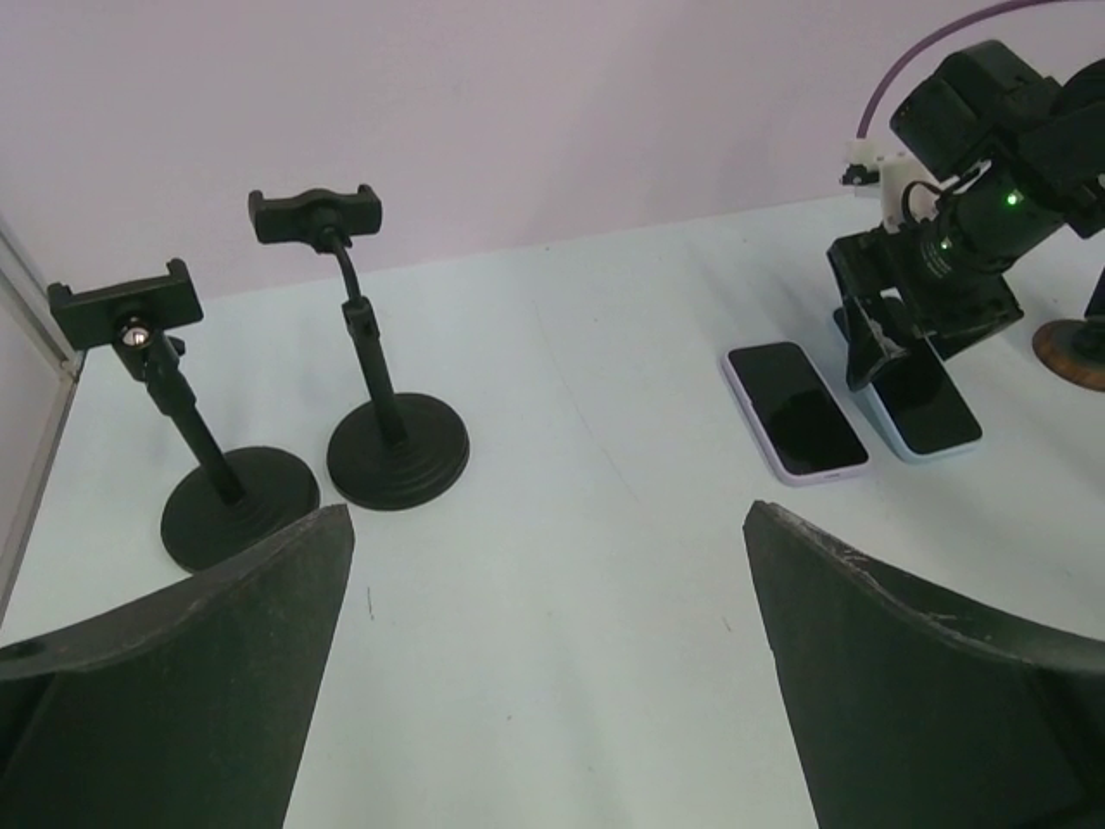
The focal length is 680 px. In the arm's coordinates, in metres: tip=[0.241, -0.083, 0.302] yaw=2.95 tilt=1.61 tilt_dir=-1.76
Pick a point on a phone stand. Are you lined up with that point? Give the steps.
Phone stand: at (397, 453)
Where the gripper would land, going straight down: (572, 809)
Gap right in the picture ≈ -0.130 m
Gap up in the picture ≈ 0.242 m
Picture right, in the arm's axes = (cos(yaw), sin(yaw)) = (cos(2.95), sin(2.95)) = (-0.982, 0.190)
Picture up, in the arm's axes = (-sin(yaw), cos(yaw)) = (-0.190, -0.982)
Move = gap right × picture right + gap up × picture up = -0.130 × (-0.982, 0.190) + 0.242 × (-0.190, -0.982) = (0.082, -0.262) m
Target = tip + move = (0.241, -0.083) + (0.082, -0.262) = (0.323, -0.345) m
Distance to move = √(0.082² + (-0.262)²) = 0.275 m
Lined up (within 0.02 m)? 0.275 ≥ 0.02, so no
